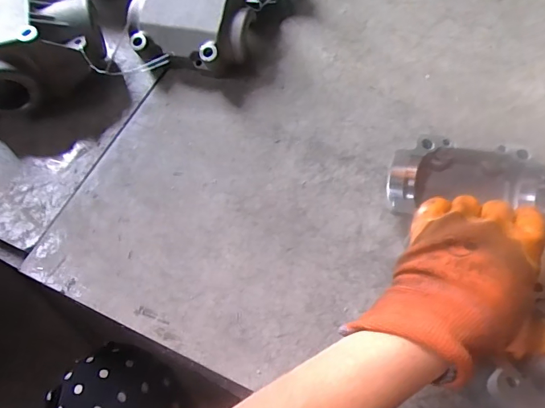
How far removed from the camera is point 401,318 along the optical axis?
0.872 feet

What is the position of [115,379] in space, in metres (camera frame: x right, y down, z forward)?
(-0.142, 0.159, 0.378)

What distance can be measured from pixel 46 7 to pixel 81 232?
0.25 m

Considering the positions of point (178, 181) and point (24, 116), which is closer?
point (178, 181)

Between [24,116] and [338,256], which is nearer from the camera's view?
[338,256]

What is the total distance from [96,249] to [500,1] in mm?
552

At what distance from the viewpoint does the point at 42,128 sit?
0.47m

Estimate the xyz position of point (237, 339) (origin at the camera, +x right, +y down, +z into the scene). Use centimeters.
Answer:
(-2.8, 10.8, 33.8)

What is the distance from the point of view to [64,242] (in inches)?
15.08

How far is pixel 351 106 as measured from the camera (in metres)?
0.46

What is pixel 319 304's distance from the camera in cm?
35.4

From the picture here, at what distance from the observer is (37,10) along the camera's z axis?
0.43 metres

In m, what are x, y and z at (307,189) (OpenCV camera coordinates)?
(0.033, -0.014, 0.405)

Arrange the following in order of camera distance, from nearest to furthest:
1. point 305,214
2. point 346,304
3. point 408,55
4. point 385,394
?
point 385,394 → point 346,304 → point 305,214 → point 408,55

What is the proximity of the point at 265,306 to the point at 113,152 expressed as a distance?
22.0 cm

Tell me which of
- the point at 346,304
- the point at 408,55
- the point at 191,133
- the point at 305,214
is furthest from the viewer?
the point at 408,55

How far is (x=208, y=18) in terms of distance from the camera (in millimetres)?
435

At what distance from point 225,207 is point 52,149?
0.23m

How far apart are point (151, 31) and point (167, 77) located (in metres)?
0.05

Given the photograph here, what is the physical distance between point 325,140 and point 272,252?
0.14 metres

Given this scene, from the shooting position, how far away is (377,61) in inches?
18.98

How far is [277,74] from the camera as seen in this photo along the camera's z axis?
478mm

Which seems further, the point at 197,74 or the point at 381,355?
the point at 197,74
